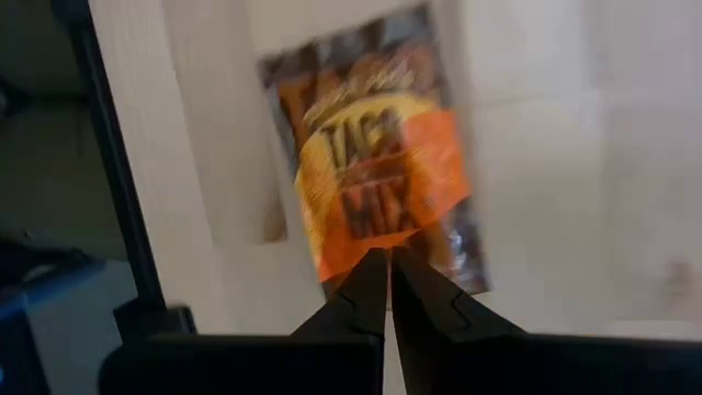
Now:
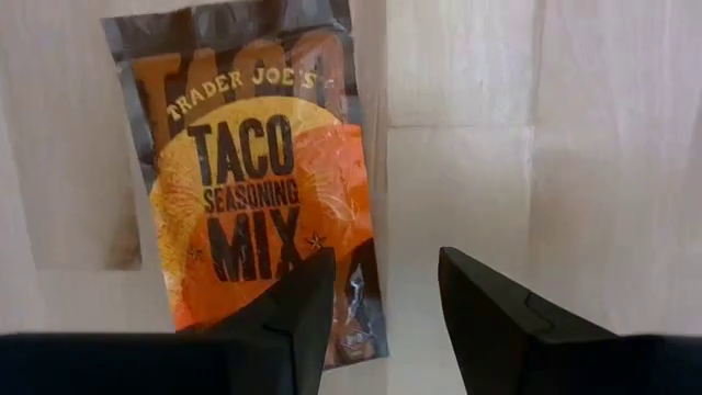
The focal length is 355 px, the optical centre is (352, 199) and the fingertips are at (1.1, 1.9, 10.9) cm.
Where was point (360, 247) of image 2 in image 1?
[460, 203]
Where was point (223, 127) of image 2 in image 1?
[346, 124]
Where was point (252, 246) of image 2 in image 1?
[377, 210]
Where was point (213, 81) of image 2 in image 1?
[336, 90]
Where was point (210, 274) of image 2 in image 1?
[345, 235]
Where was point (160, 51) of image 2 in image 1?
[296, 75]
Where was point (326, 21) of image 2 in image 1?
[417, 31]
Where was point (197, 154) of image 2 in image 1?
[329, 146]
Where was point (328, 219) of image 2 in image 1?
[432, 184]
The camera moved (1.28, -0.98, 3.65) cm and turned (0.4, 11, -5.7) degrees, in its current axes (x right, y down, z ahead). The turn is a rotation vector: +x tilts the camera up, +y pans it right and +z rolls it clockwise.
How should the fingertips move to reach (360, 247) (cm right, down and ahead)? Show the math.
In image 1: (460, 203)
Lens distortion: small
Without the rotation = (460, 203) rotated by (-0.4, -11, 5.7) degrees = (388, 212)
Disparity in y = 212 - 247 = -35 px
Pixels from centre = 212 - 199 = 13 px
Depth = (focal length · move down - pixels from centre · move ahead) / disparity = (355 · (-0.98) - 13 · 3.65) / (-35) = (-347.9 - 47.45) / (-35) = -395.35 / (-35) = 11.3 cm
Right of the camera = (x - centre x) · depth / focal length = (360 - 352) · 11.3 / 355 = 0.3 cm
Down from the camera = (y - centre y) · depth / focal length = (247 - 199) · 11.3 / 355 = 1.5 cm
From the fingertips = (right, down, depth) - fingertips = (0.3, 1.5, 11.3) - (1.1, 1.9, 10.9) = (-0.8, -0.4, 0.4) cm
Between the fingers? yes
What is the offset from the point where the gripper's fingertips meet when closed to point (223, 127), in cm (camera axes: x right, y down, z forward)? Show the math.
In image 1: (346, 124)
Lens distortion: small
Without the rotation = (346, 124) rotated by (-0.4, -11, 5.7) degrees = (285, 121)
Disparity in x = 285 - 223 = 62 px
Pixels from centre = 285 - 352 = -67 px
Depth = (focal length · move right - pixels from centre · move ahead) / disparity = (355 · 1.28 - (-67) · 3.65) / 62 = (454.4 - (-244.55)) / 62 = 698.95 / 62 = 11.3 cm
Right of the camera = (x - centre x) · depth / focal length = (223 - 352) · 11.3 / 355 = -4.1 cm
Down from the camera = (y - centre y) · depth / focal length = (127 - 199) · 11.3 / 355 = -2.3 cm
From the fingertips = (right, down, depth) - fingertips = (-4.1, -2.3, 11.3) - (1.1, 1.9, 10.9) = (-5.2, -4.2, 0.4) cm
Between the fingers? no
